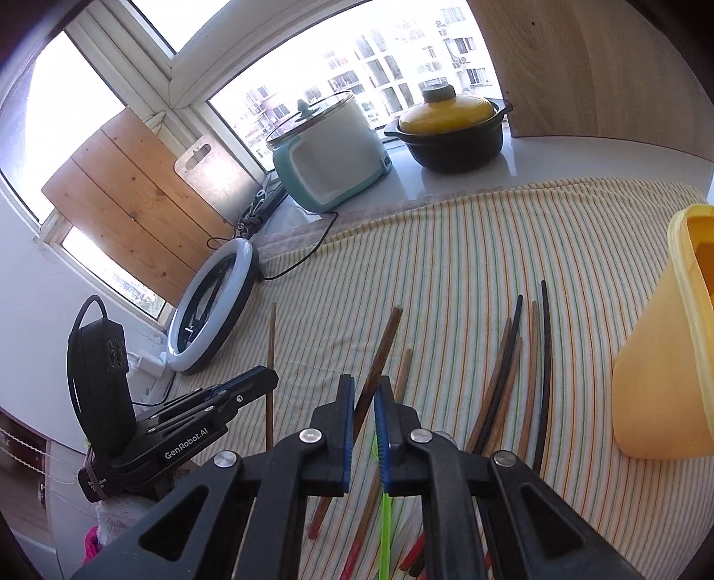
how far apart the spot at pixel column 356, row 498 and the spot at pixel column 427, row 386
(in mm)
111 millimeters
how far apart the spot at pixel column 377, row 159 and the spot at pixel column 174, row 371
(in mm)
511 millimeters
how far apart the spot at pixel column 369, row 475 and the spot at pixel column 543, row 166
(in mm)
423 millimeters
What's the range from the camera to the spot at pixel column 174, row 371? (in mm)
409 millimeters
